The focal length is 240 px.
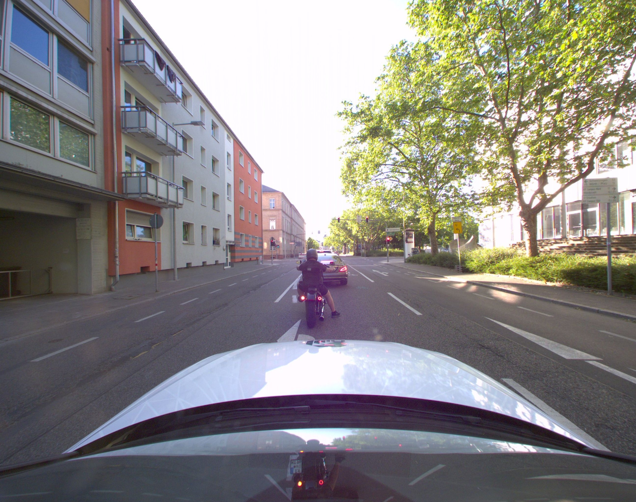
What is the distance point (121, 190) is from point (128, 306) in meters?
5.36

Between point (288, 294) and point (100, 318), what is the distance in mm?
5132

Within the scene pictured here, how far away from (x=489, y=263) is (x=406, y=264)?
36.9 ft

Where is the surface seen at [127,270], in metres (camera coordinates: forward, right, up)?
(10.19, -8.35, -0.90)

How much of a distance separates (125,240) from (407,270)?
17.2 m

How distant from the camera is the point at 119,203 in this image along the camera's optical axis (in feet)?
32.5

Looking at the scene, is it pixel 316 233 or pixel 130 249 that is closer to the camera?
pixel 130 249

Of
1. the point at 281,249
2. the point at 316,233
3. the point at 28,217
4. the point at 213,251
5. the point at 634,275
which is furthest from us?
the point at 316,233

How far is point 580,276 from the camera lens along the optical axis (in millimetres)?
8349

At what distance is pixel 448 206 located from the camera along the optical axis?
21.4m

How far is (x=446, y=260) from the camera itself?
17.4 meters

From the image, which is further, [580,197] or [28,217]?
[28,217]

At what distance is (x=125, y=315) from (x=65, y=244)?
5.54 meters

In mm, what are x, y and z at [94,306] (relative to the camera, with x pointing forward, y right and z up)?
(7320, -7021, -1715)

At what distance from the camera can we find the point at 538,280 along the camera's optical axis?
9865 mm

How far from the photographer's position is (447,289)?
9153 mm

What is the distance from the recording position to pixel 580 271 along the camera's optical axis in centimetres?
835

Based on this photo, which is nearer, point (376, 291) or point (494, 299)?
point (494, 299)

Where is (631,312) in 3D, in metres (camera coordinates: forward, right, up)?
(5.40, 7.01, -1.41)

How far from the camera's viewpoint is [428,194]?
18.2 m

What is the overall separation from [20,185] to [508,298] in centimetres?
1489

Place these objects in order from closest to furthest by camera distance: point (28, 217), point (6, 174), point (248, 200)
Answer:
point (6, 174) < point (28, 217) < point (248, 200)

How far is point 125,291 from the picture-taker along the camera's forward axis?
31.5 feet
